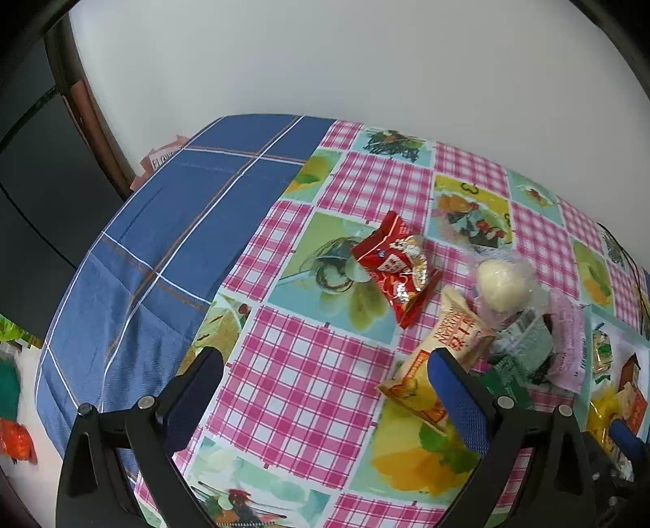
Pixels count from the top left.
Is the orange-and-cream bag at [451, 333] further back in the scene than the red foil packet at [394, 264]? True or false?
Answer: false
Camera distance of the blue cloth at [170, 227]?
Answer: I'd estimate 272 mm.
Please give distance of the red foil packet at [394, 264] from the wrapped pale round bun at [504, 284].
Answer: Close to 100 mm.
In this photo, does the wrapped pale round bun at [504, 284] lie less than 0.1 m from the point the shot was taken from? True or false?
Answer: false
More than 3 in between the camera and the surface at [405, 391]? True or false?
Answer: true
